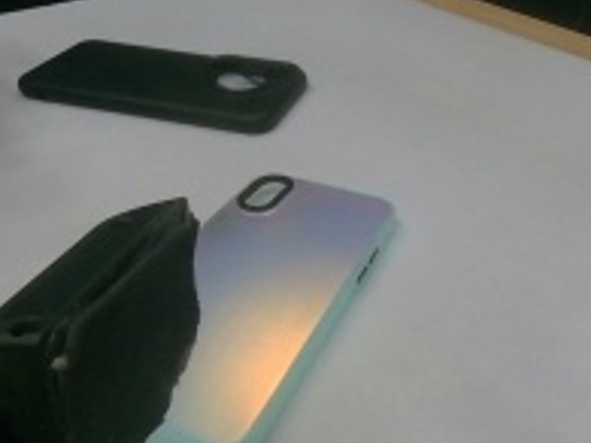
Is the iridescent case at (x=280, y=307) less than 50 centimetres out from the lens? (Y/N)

Y

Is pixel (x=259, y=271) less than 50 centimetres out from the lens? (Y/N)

Y

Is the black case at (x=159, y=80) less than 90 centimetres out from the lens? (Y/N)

Y

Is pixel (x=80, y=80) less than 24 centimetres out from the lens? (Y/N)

N

